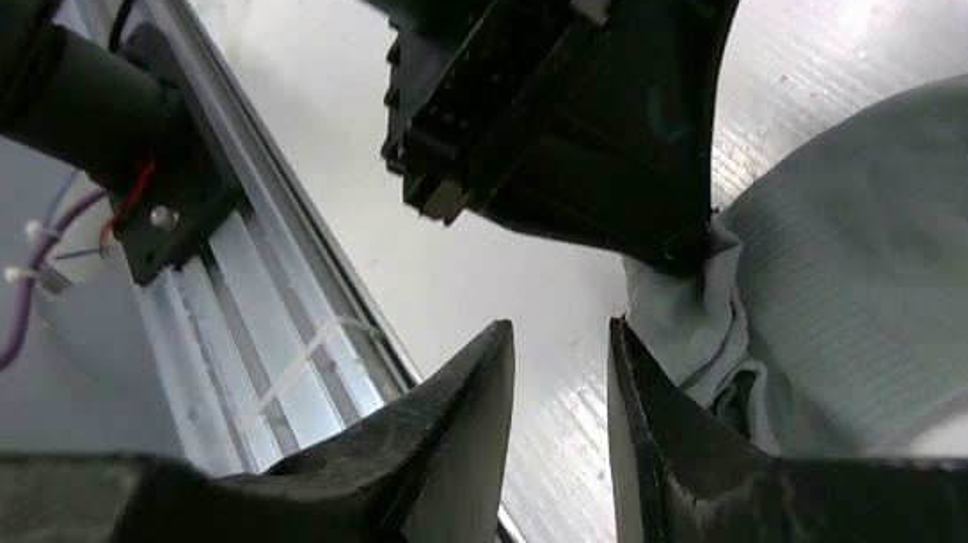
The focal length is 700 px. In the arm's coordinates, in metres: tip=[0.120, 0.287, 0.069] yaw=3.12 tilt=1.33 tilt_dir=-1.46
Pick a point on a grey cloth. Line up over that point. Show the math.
Grey cloth: pixel (949, 231)
Spot straight below the gripper: (672, 400)
Offset right in the image ≈ 0.079 m
Offset up in the image ≈ 0.034 m
Image right, in the arm's axes = (cos(yaw), sin(yaw)) = (cos(3.12), sin(3.12)) = (-1.000, 0.022)
Image up, in the arm's axes = (-sin(yaw), cos(yaw)) = (-0.022, -1.000)
Move = offset right × image right + offset up × image up = 0.079 × (-1.000, 0.022) + 0.034 × (-0.022, -1.000) = (-0.080, -0.032) m
Goal = tip + move = (0.120, 0.287) + (-0.080, -0.032) = (0.040, 0.255) m
Distance to move = √((-0.080)² + (-0.032)²) = 0.086 m
Lined up before moving (within 0.02 m)? 0.086 ≥ 0.02, so no
